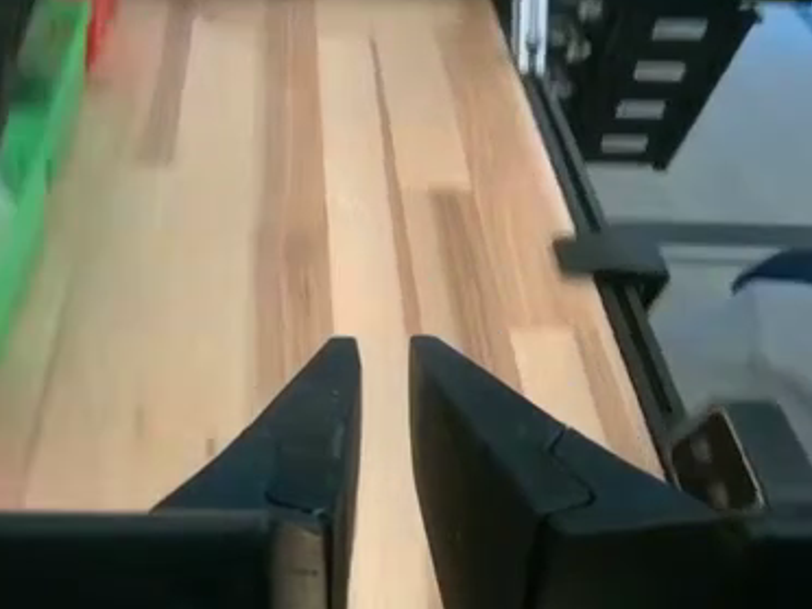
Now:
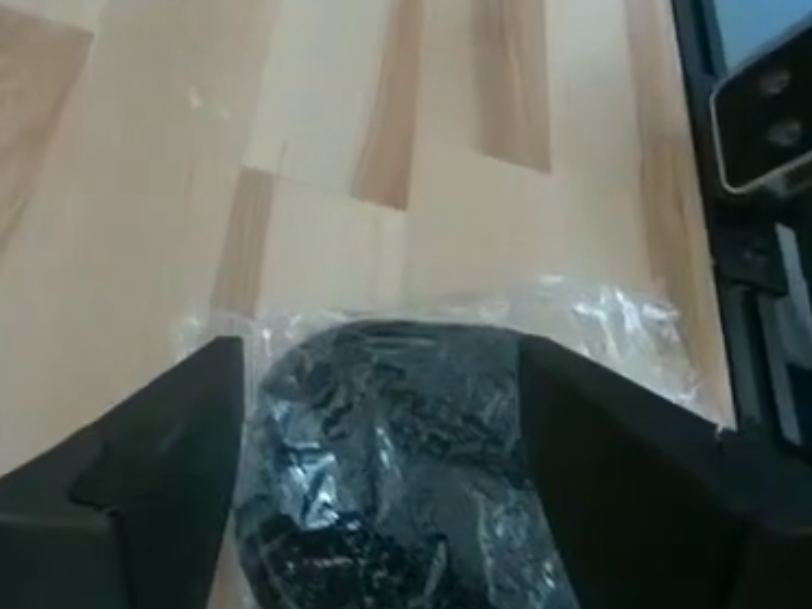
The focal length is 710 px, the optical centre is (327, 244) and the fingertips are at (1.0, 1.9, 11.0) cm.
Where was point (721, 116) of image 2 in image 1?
[678, 470]
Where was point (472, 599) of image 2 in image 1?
out of view
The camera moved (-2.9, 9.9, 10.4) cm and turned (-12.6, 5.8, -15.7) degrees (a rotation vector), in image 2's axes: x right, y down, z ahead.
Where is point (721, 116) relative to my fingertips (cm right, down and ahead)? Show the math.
Match in image 1: (678, 470)
Lens distortion: small
Corrected for the turn = (678, 470) rotated by (12.6, -5.8, 15.7) degrees = (531, 371)
Disparity in y = 371 - 116 = 255 px
Pixels from centre = 371 - 244 = 127 px
Depth = (focal length × move down - pixels from centre × move ahead) / disparity = (710 × 9.9 - 127 × 10.4) / 255 = (7029 - 1320.8) / 255 = 5708.2 / 255 = 22.4 cm
Right of the camera ≈ 12.6 cm
Down from the camera ≈ -4.1 cm
From the fingertips = (right, down, depth) - fingertips = (12.6, -4.1, 22.4) - (1.0, 1.9, 11.0) = (11.6, -6.0, 11.4) cm
Is that point where the fingertips would close? no
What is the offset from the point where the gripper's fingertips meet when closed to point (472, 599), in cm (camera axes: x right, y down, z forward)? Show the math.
Match in image 1: out of view, so can't triangulate
Estimated depth ≈ 13.5 cm
Right of the camera = (x - centre x) × depth / focal length = (472 - 327) × 13.5 / 710 = 2.8 cm
Down from the camera = (y - centre y) × depth / focal length = (599 - 244) × 13.5 / 710 = 6.8 cm
From the fingertips = (right, down, depth) - fingertips = (2.8, 6.8, 13.5) - (1.0, 1.9, 11.0) = (1.8, 4.9, 2.5) cm
Is that point where the fingertips would close? no
